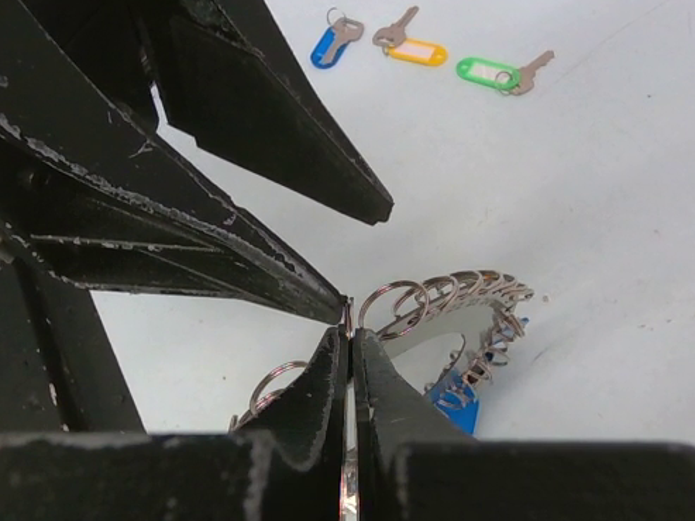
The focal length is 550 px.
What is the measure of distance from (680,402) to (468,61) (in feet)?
0.927

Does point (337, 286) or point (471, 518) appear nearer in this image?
point (471, 518)

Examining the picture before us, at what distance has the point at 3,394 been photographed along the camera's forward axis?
34.5 centimetres

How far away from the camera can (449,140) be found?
1.304 feet

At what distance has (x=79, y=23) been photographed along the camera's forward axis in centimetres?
13.3

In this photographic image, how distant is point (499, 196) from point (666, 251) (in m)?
0.108

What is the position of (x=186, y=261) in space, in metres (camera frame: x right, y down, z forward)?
(-0.042, 0.000, 0.143)

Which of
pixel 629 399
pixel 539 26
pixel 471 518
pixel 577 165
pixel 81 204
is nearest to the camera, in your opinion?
pixel 471 518

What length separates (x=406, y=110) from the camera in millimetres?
415

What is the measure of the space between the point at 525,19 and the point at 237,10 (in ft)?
1.246

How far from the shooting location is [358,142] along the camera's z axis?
1.334 feet

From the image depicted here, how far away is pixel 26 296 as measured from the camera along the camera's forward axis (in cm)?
37.9

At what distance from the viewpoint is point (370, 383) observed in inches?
3.97

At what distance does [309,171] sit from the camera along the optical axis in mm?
161

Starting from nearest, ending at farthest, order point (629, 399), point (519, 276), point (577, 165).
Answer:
point (629, 399) < point (519, 276) < point (577, 165)

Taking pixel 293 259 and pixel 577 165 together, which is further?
pixel 577 165

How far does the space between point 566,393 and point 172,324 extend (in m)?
0.244

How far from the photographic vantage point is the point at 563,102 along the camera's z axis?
1.318ft

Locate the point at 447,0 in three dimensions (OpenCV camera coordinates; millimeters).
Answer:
(84, -217, 464)

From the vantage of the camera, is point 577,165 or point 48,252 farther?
point 577,165

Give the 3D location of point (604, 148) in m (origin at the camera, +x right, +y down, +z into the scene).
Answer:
(0.178, -0.078, 0.379)

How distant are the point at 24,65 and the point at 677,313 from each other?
13.50 inches

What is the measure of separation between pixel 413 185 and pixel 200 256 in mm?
263
